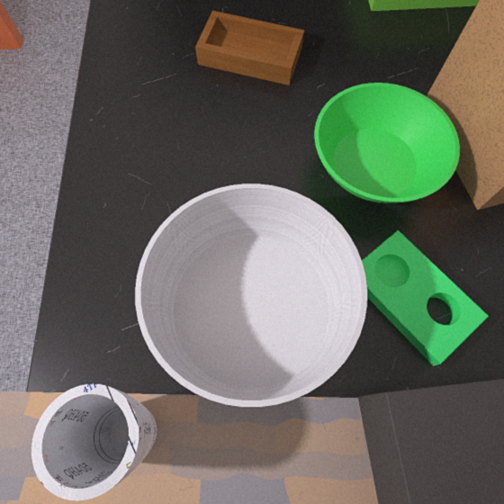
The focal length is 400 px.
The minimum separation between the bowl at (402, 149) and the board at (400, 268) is 2.2 cm.
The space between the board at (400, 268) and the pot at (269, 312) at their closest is 1.6 cm.
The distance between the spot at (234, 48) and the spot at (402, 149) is 18.9 cm.
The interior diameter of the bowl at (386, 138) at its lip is 10.6 cm.
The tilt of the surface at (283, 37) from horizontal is 90 degrees.
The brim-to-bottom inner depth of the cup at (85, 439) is 7.7 cm.
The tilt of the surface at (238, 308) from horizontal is 0 degrees.
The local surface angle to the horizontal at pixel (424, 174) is 57 degrees.
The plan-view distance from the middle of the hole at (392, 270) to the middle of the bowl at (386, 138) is 9.9 cm.
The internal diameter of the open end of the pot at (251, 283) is 13.4 cm.
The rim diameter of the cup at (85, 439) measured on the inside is 4.1 cm.
